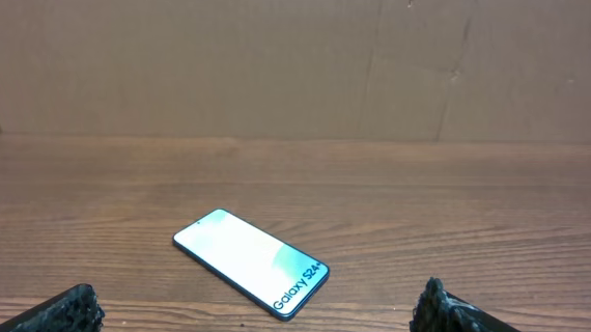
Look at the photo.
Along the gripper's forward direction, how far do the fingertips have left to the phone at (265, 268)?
around 0.189 metres

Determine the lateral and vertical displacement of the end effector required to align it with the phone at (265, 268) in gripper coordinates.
0.003 metres right, 0.146 metres down

